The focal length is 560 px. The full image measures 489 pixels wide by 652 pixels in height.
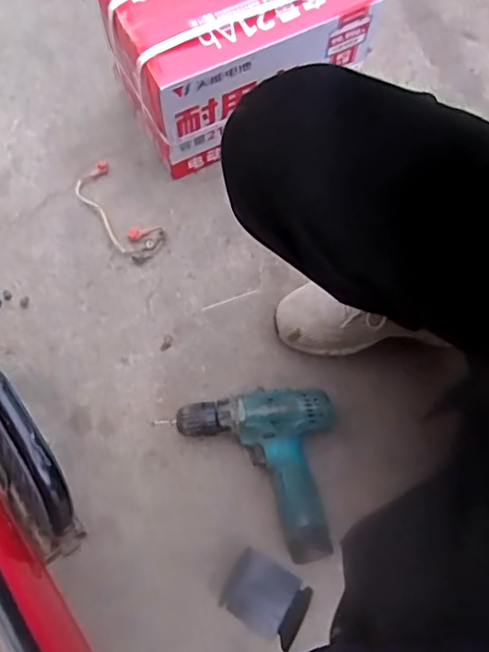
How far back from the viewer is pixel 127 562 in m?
0.65

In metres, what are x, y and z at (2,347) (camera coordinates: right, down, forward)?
(-0.311, 0.027, 0.718)

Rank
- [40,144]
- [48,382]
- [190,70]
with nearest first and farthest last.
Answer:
[190,70], [48,382], [40,144]

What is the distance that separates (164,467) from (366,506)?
23.8 cm

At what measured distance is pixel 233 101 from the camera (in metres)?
0.72

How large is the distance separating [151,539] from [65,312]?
308 millimetres

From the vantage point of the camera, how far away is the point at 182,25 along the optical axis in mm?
639

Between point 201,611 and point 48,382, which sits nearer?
point 201,611

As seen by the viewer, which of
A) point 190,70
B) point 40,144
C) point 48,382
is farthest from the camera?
point 40,144

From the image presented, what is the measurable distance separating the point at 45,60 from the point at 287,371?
0.67 metres

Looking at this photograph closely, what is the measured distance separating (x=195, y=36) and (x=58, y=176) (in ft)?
0.94

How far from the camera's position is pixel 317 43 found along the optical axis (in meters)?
0.69

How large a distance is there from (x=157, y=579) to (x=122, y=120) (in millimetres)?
634

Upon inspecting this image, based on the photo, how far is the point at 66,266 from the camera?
2.524ft

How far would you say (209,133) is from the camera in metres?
0.74

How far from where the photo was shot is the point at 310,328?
0.70m

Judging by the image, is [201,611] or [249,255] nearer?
[201,611]

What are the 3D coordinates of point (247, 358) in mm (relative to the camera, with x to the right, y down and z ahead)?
(3, 41, 741)

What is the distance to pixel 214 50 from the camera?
25.31 inches

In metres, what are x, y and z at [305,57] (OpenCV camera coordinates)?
(0.078, -0.346, 0.696)

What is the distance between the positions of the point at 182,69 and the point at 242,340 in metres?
0.35

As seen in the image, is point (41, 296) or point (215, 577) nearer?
point (215, 577)

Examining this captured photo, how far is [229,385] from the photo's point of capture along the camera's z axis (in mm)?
728
